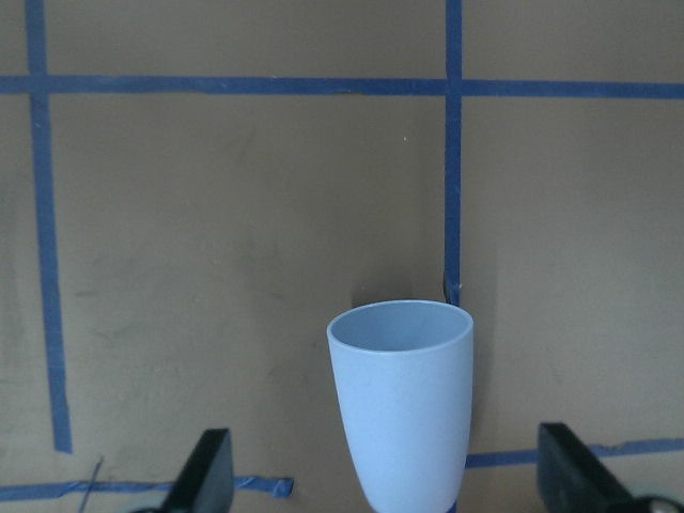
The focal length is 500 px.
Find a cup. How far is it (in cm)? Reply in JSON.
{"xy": [431, 366], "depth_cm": 23.8}
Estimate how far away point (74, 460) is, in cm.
29.7
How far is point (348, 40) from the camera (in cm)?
28.6
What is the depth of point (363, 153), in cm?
29.4
